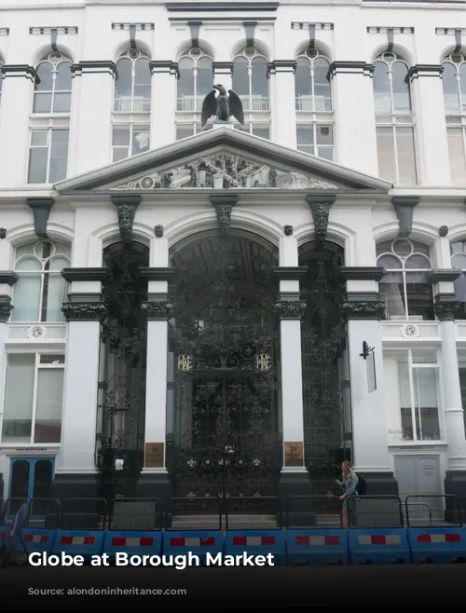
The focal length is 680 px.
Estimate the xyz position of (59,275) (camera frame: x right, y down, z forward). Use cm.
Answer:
(-565, -102, 2211)

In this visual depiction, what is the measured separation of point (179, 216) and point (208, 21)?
7.74 m

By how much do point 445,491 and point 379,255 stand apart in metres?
7.58

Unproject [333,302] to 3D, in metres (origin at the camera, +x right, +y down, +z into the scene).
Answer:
(3.36, -0.14, 22.78)

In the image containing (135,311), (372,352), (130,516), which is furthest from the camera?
(135,311)

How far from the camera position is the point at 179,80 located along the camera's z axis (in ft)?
78.1

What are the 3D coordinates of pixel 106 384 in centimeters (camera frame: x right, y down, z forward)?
(-397, 245, 2139)

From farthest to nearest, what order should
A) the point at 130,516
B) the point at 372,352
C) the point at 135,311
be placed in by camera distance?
1. the point at 135,311
2. the point at 372,352
3. the point at 130,516

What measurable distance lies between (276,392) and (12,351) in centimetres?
881

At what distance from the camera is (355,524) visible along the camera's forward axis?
52.2 feet

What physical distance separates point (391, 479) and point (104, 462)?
844 cm

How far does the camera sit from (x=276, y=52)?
23.6 metres

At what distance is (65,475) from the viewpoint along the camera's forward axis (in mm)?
19297

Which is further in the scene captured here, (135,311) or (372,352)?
(135,311)

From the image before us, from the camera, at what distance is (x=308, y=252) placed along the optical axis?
75.2ft

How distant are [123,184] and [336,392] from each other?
31.7 ft

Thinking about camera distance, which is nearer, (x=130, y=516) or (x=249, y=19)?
(x=130, y=516)

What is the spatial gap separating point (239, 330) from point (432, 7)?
541 inches

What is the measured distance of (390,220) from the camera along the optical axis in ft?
72.0

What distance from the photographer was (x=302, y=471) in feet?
63.1

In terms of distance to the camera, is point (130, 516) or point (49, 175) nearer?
point (130, 516)

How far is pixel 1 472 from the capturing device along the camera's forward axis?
67.0ft

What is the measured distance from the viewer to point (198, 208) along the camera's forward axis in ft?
70.0
